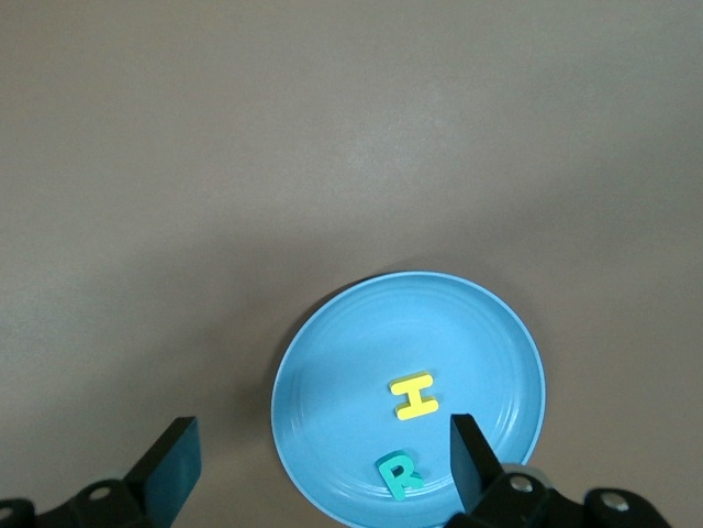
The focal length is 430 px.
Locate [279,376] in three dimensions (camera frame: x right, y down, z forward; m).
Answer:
(-0.050, 0.074, 0.285)

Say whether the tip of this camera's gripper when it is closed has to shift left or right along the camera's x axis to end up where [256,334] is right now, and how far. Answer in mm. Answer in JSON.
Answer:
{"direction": "left", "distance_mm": 59}

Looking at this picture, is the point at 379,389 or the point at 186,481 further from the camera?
the point at 379,389

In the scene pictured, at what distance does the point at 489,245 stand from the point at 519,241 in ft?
0.08

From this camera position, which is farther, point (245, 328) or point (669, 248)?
point (669, 248)

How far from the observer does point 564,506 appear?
102 mm

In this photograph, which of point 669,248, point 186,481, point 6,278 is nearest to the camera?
point 186,481

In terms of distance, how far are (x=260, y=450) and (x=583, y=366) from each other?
261 millimetres

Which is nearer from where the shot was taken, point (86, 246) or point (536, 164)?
point (86, 246)

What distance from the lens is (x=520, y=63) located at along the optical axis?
303mm

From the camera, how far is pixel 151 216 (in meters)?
0.29

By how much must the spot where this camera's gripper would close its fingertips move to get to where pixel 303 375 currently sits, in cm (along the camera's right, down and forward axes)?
(-2.5, 1.9, 14.1)

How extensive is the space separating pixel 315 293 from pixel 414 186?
10.5 cm

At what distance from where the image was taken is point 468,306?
307mm

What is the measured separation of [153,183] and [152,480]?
224 mm

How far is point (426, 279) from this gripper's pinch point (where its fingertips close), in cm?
15.5

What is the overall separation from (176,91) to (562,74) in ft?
0.90

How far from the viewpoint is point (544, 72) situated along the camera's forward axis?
30.6 cm

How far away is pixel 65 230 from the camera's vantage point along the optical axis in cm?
28.6

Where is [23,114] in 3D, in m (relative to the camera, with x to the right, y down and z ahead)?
(-0.215, -0.098, 0.275)

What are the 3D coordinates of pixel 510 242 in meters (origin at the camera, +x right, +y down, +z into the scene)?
(0.117, -0.018, 0.318)

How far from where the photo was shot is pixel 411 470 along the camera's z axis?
1.049 feet

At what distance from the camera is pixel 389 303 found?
0.30 m

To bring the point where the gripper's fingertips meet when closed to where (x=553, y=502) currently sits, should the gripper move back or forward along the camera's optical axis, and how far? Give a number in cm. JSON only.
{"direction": "back", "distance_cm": 6.4}

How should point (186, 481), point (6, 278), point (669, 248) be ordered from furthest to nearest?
point (669, 248), point (6, 278), point (186, 481)

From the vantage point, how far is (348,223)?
11.99 inches

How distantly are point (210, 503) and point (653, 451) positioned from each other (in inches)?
14.23
